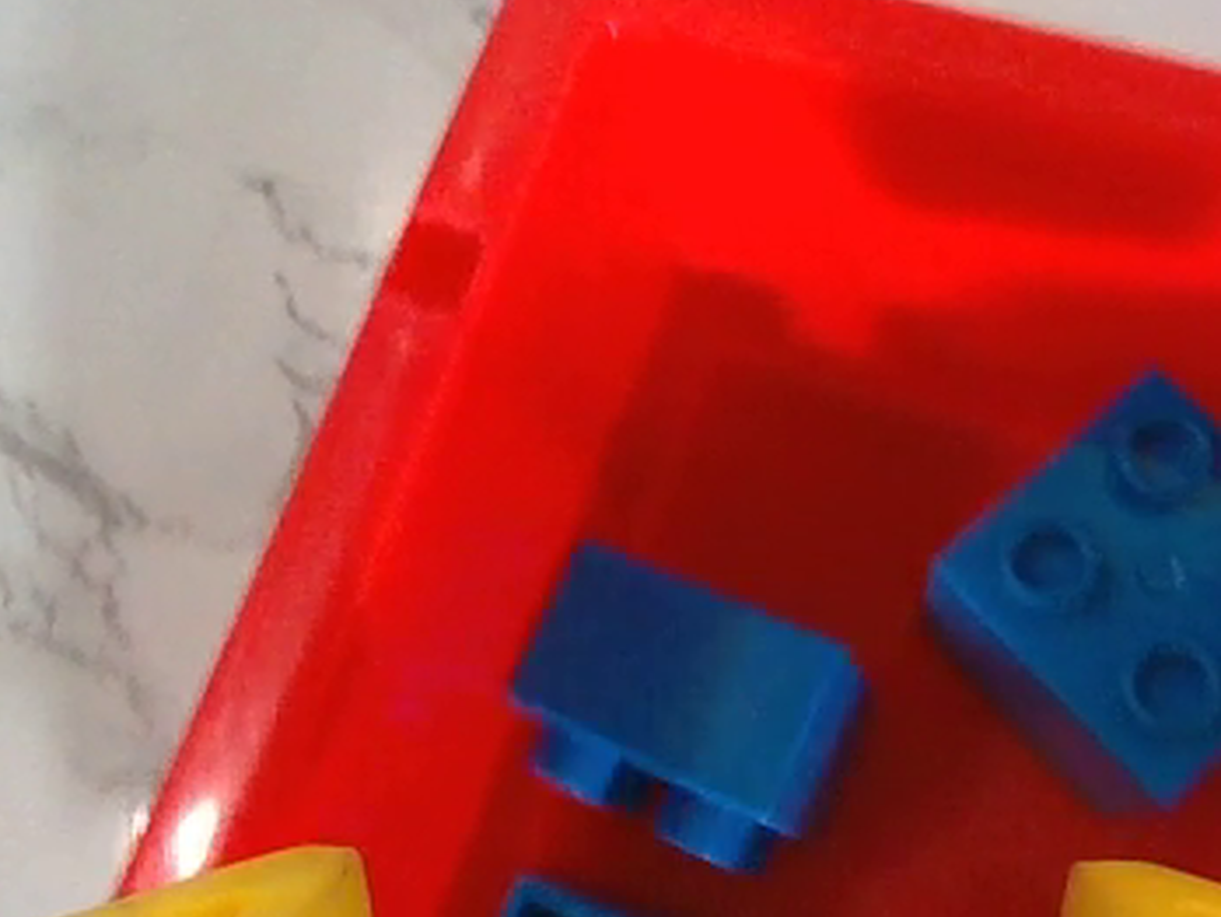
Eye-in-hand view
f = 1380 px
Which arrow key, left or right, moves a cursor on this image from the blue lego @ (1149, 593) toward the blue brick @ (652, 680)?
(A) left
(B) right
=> (A) left
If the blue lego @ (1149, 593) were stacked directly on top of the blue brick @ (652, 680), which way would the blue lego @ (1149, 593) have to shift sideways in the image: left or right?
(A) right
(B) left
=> (B) left
